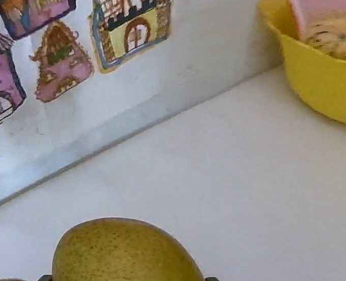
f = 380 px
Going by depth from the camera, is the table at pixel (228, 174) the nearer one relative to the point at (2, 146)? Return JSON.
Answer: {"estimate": false}
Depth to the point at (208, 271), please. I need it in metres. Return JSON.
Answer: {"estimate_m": 0.250}
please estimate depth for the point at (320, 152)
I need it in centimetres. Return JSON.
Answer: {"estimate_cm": 34.1}
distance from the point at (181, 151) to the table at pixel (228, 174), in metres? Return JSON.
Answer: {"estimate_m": 0.050}
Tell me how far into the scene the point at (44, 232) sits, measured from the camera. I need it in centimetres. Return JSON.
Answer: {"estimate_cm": 27.6}
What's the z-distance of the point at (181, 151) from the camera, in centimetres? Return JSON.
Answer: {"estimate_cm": 34.6}
